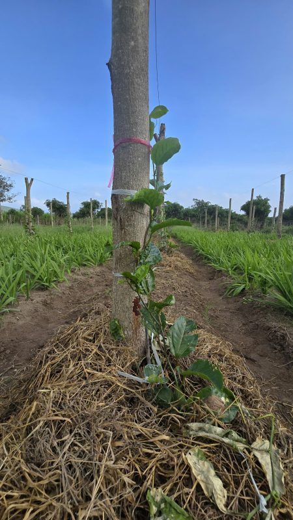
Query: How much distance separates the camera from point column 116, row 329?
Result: Roughly 98.2 cm.
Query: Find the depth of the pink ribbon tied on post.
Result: Roughly 95.0 cm.
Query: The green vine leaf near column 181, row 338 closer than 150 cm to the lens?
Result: Yes.
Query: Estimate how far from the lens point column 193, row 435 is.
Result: Roughly 80.1 cm.
